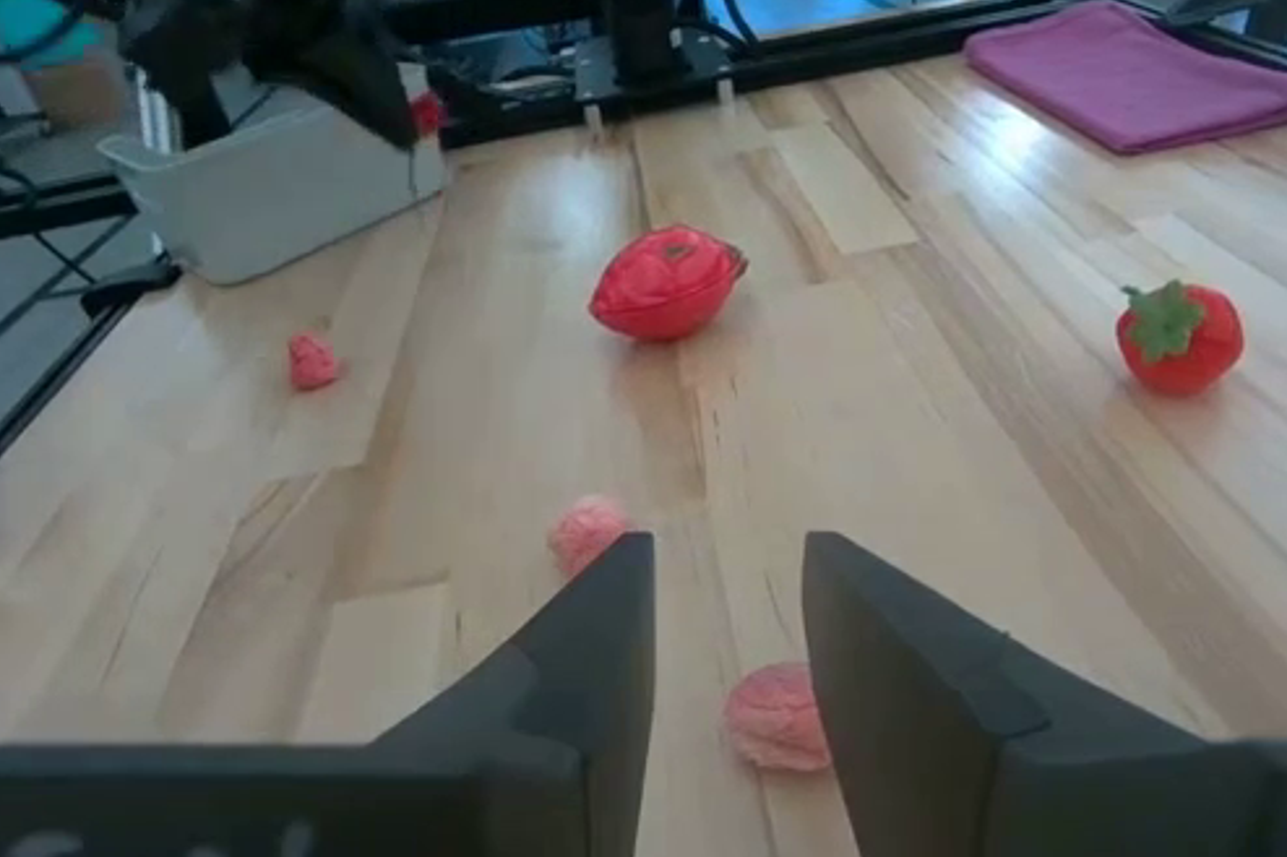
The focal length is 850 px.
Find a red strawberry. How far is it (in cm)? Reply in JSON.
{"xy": [1178, 321], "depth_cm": 28.8}
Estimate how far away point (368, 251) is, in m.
0.546
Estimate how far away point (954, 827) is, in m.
0.065
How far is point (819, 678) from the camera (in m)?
0.096
